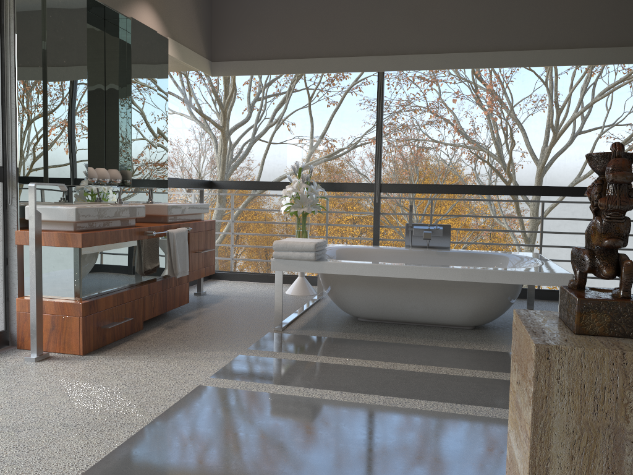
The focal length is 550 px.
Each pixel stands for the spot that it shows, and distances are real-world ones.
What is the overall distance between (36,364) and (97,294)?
1.75 ft

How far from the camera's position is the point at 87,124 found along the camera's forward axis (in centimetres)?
382

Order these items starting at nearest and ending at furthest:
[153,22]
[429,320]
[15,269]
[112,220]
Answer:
[15,269], [112,220], [429,320], [153,22]

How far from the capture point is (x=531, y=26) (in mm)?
5076

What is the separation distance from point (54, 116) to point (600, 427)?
3.50 meters

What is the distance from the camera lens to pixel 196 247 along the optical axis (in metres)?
4.55

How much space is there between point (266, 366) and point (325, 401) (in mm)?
593

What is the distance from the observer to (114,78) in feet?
14.3

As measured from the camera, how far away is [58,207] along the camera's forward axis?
3.18 m

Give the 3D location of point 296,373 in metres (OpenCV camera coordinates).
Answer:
(-0.11, 0.76, 2.93)

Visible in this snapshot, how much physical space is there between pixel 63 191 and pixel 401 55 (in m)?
3.37

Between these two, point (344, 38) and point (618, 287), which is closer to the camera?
point (618, 287)

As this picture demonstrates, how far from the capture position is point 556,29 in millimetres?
5031

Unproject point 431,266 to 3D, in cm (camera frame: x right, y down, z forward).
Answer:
(75, 23, 357)

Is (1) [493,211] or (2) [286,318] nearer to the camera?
(2) [286,318]

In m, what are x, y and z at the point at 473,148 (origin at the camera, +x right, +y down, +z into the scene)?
(5.15, -2.76, 18.01)

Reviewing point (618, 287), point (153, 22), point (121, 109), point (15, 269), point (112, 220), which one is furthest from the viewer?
point (153, 22)

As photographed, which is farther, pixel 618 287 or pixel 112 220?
pixel 112 220

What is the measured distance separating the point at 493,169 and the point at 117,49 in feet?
46.3

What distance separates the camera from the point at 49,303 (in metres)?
3.19

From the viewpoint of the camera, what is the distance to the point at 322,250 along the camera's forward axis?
3.92 metres

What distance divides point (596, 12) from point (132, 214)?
438cm

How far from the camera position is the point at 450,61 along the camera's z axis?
5.25 metres
